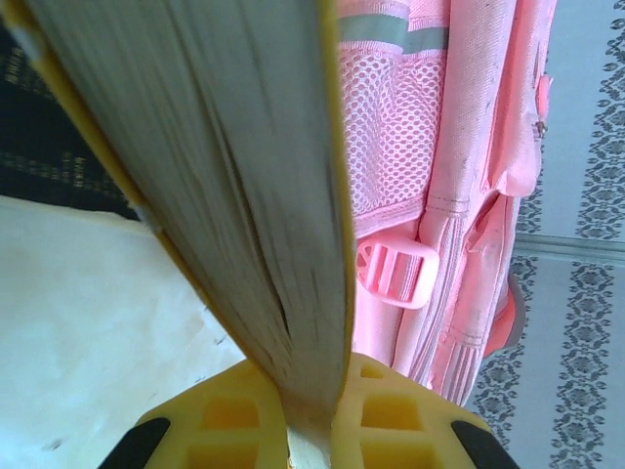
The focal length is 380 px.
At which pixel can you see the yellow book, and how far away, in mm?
[224, 166], 53 mm

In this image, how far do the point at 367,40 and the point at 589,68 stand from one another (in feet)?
1.77

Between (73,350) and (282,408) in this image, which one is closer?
(282,408)

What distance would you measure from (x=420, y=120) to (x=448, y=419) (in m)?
0.13

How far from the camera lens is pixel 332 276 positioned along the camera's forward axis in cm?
6.0

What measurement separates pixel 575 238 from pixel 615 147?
0.915 feet

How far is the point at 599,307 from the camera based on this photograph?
748mm

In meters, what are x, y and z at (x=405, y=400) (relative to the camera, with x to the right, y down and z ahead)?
(0.018, 0.030, 0.070)

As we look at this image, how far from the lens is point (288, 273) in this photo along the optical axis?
0.06m

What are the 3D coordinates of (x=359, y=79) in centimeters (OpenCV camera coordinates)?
(1.9, -5.8, 14.3)

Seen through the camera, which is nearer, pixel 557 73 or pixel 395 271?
pixel 395 271

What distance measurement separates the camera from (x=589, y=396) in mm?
679

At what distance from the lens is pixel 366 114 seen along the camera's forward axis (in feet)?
0.48

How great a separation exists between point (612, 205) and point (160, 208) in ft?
2.88

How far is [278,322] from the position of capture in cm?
6.6

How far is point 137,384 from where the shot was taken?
166 millimetres

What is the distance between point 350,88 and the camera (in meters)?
0.14

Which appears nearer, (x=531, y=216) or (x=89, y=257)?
(x=89, y=257)
